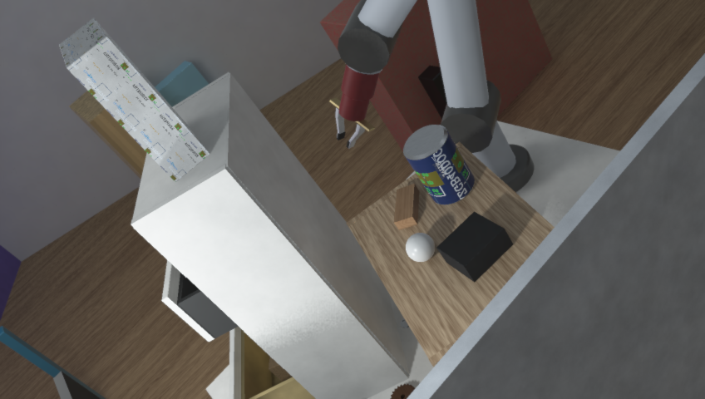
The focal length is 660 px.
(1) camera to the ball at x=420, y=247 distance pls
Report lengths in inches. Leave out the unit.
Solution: 37.4
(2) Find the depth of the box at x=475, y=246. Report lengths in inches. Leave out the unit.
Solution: 35.2
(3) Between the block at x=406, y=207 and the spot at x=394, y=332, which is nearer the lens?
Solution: block at x=406, y=207
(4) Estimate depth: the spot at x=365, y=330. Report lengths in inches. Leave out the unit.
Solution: 45.2
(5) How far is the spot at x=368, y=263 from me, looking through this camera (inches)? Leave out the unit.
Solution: 55.1
